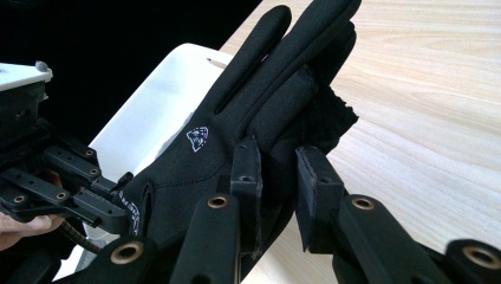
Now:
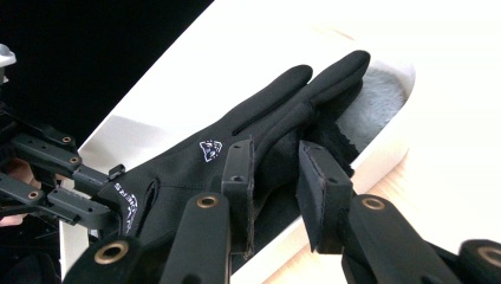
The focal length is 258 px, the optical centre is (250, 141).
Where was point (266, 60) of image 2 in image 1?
[202, 90]
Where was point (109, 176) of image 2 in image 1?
moved
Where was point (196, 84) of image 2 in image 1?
[158, 107]
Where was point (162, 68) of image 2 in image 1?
[136, 97]
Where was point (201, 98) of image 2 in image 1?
[162, 116]
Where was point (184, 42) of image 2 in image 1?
[149, 81]
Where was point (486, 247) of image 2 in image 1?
on the gripper
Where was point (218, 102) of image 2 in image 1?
[174, 118]
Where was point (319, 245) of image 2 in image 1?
on the gripper
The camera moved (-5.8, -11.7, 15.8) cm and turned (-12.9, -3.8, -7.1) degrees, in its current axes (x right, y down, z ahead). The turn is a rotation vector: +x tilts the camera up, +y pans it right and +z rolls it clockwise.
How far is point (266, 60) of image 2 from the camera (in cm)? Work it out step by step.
Match in image 1: (202, 90)
Lens distortion: small
Without the rotation = (202, 90) rotated by (12.9, 3.8, 7.1) degrees = (227, 22)
Shift in x = 227 − 266 = -39 px
Pixels from centre = 227 − 250 = -23 px
Depth = (focal length × move right − pixels from centre × move ahead) ÷ shift = (258 × (-5.8) − (-23) × 15.8) ÷ (-39) = (-1496.4 − (-363.4)) ÷ (-39) = -1133 ÷ (-39) = 29.1 cm
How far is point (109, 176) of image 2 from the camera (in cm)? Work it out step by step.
Match in image 1: it moved, so can't triangulate
Estimated depth ≈ 19.2 cm
